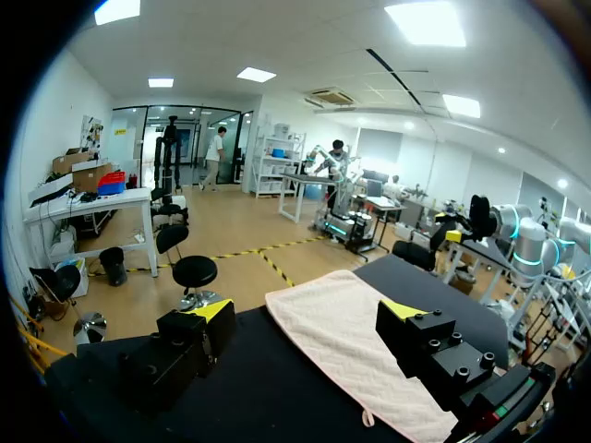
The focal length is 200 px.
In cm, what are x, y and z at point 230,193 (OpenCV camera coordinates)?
(-157.0, -76.3, 398.0)

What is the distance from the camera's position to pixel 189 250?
1.78 meters

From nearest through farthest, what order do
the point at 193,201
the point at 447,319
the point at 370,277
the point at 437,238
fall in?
the point at 447,319 < the point at 370,277 < the point at 437,238 < the point at 193,201

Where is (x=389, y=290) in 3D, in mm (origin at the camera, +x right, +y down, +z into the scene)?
(276, 198, 564)

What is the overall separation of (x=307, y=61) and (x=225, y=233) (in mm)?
2455

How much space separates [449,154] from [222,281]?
4740 mm

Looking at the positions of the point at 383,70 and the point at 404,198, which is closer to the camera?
the point at 383,70

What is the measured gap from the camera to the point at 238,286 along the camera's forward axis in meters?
1.49

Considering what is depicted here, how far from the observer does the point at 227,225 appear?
2.50 m

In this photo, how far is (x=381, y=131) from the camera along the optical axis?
13.541 feet

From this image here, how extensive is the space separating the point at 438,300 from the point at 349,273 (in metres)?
0.34

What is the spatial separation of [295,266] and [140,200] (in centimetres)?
152.6

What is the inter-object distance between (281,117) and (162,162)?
98.62 inches

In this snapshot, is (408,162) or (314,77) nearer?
(314,77)

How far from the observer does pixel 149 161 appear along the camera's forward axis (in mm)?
3108

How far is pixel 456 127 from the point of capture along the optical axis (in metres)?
2.32

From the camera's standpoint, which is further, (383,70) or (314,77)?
(314,77)

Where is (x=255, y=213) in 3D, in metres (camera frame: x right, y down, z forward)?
(-0.770, -0.242, 3.090)

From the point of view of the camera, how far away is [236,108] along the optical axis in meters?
3.71

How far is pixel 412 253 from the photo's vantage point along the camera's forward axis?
1.70 metres

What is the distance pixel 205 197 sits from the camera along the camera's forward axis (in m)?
3.41

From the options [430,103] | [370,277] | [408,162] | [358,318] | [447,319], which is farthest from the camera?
[408,162]

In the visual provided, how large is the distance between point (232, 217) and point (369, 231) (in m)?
2.06
